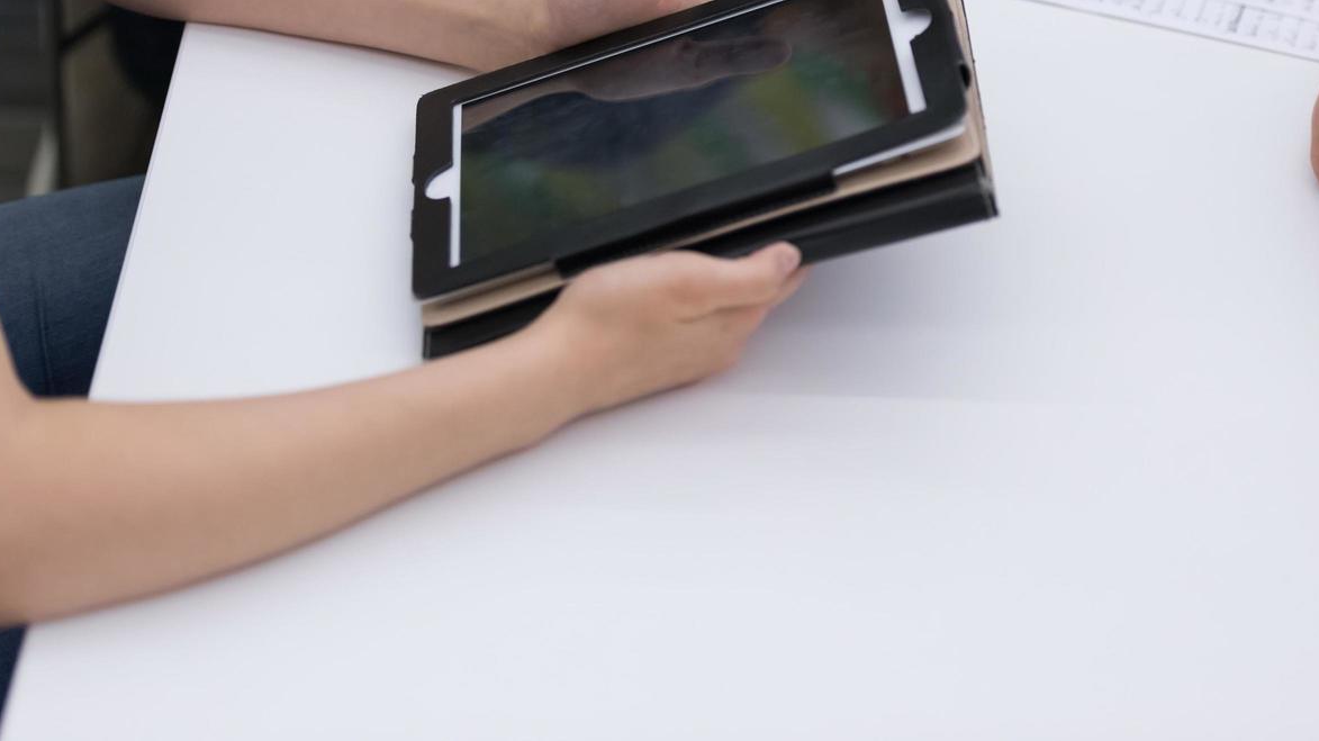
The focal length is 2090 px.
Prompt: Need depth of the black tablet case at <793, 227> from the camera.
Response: 34.6 in

